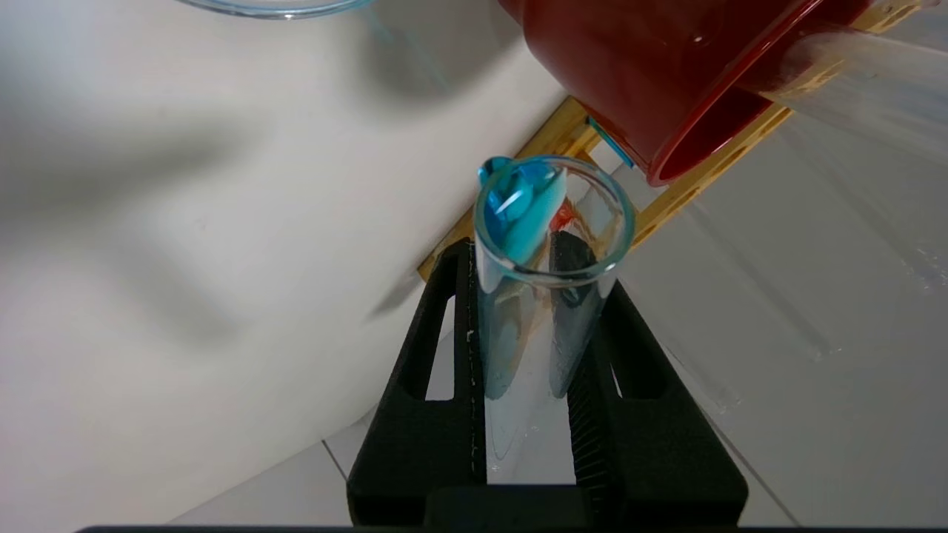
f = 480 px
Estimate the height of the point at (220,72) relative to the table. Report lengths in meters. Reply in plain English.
Measured up from the table, the point at (220,72) is at 0.000 m.
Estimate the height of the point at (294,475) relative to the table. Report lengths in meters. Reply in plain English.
Relative to the table, the height of the point at (294,475) is 0.023 m.
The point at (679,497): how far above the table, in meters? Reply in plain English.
Relative to the table, the height of the point at (679,497) is 0.141 m.
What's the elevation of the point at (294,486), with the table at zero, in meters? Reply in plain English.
Measured up from the table, the point at (294,486) is at 0.035 m.
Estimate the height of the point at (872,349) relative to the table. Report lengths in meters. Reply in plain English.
Measured up from the table, the point at (872,349) is at 0.272 m.
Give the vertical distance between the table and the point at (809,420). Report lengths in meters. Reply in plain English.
Measured up from the table, the point at (809,420) is at 0.299 m.
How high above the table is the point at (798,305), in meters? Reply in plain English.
The point at (798,305) is 0.208 m above the table.
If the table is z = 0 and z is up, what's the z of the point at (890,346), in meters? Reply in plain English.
Measured up from the table, the point at (890,346) is at 0.277 m.
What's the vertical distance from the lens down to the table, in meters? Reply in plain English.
The camera is 0.115 m above the table.
